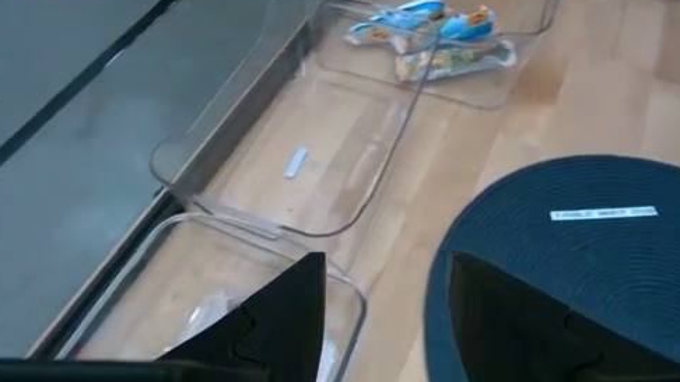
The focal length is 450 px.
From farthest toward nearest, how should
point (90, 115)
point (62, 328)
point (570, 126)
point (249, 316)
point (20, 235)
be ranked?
1. point (90, 115)
2. point (20, 235)
3. point (570, 126)
4. point (62, 328)
5. point (249, 316)

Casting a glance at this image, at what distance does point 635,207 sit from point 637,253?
0.051 meters

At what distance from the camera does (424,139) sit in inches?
19.08

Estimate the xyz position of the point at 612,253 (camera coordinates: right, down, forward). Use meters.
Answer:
(0.242, 0.056, 0.405)

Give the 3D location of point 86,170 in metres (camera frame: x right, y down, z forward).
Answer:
(-0.899, -0.074, 1.580)

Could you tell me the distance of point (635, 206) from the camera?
0.433 m

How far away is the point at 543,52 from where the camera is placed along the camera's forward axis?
0.560 meters

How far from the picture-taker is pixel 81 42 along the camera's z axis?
1969 millimetres

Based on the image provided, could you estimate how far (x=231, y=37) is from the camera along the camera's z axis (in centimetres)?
195.4

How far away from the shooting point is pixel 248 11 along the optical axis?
205.0 cm

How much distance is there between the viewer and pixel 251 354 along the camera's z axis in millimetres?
60

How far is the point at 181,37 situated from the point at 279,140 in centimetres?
172.3

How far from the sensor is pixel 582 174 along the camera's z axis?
0.455m

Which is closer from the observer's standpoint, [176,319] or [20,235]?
[176,319]

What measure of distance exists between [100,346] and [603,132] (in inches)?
20.86

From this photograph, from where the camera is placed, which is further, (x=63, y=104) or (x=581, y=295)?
(x=63, y=104)

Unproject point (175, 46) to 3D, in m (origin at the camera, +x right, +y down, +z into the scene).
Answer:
(-0.707, -0.619, 1.930)

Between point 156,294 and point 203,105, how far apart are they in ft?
4.776

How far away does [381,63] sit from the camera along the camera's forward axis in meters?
0.552

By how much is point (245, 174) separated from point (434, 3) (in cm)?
31.8

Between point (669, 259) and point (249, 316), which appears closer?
point (249, 316)

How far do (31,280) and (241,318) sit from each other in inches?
62.93

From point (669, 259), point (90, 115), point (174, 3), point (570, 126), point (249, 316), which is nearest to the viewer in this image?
point (249, 316)
